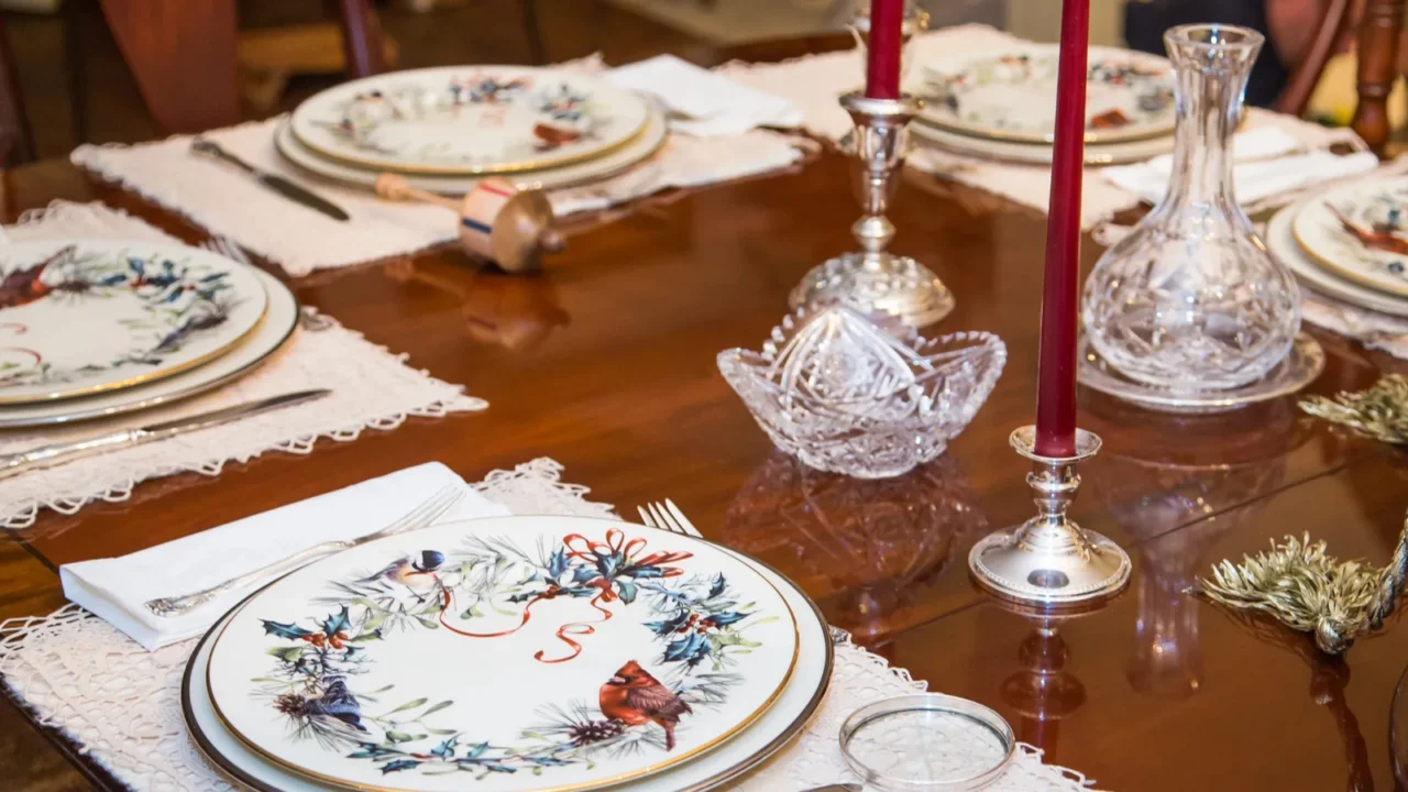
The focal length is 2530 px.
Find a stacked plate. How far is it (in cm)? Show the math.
Position in the image: (472, 129)
Edge pixels: (277, 131), (663, 125)
Size in pixels = √((663 − 277)² + (131 − 125)²) = 386 px
Real size ≈ 28.3 cm
Distance from the camera = focal length × real size ÷ size in pixels = 2530 × 28.3 ÷ 386 = 185.5 cm
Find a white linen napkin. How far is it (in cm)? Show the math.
Position in the image: (250, 551)
Edge pixels: (85, 606), (461, 480)
Size in pixels = √((461 − 85)² + (606 − 480)²) = 397 px
Real size ≈ 20.6 cm
Distance from the camera = focal length × real size ÷ size in pixels = 2530 × 20.6 ÷ 397 = 131.3 cm
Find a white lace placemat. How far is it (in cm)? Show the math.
Position in the image: (370, 215)
Edge pixels: (76, 164), (803, 153)
Size in pixels = √((803 − 76)² + (164 − 153)²) = 727 px
Real size ≈ 51.4 cm
Distance from the camera = focal length × real size ÷ size in pixels = 2530 × 51.4 ÷ 727 = 178.9 cm
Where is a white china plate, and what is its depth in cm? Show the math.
Position in the image: (503, 656)
Edge pixels: (207, 677), (794, 638)
Size in pixels = √((794 − 207)² + (677 − 638)²) = 588 px
Real size ≈ 28.1 cm
Distance from the camera = focal length × real size ÷ size in pixels = 2530 × 28.1 ÷ 588 = 120.9 cm
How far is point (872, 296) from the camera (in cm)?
157.4
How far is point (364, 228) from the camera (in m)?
1.714
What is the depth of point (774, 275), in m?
1.645
